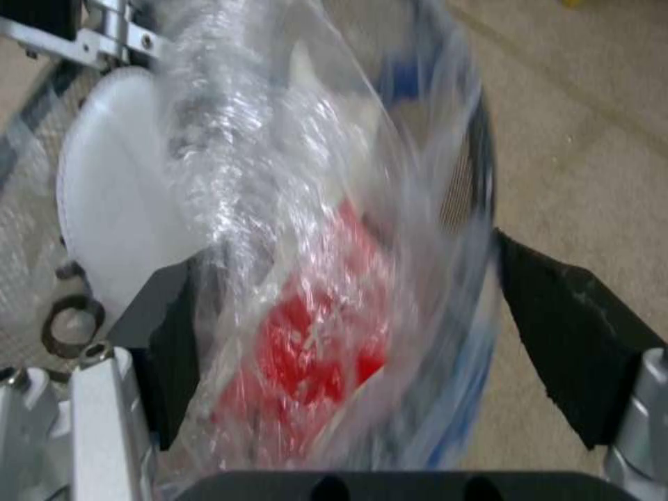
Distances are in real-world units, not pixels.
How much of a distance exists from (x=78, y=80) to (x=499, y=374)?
1.708 feet

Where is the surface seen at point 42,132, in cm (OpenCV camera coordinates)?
(-14.8, -4.6, 17.0)

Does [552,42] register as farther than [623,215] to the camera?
Yes

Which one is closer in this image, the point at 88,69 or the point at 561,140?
the point at 88,69

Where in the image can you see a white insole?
(117, 209)

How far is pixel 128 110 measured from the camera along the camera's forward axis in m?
0.175

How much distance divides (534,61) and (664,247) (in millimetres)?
429

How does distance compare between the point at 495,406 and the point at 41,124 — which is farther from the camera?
the point at 495,406

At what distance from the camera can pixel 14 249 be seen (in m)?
0.160

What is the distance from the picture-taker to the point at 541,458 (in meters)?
0.434

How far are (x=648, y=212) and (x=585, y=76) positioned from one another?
1.034ft

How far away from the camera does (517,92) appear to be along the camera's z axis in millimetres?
759

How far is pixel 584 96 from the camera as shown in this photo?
752 mm

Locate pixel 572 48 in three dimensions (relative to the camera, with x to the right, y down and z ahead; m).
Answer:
(0.599, -0.386, 0.841)

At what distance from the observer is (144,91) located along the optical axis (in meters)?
0.178

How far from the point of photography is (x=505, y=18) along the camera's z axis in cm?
90.5

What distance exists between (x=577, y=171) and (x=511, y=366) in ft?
1.178

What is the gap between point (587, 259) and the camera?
1.827ft
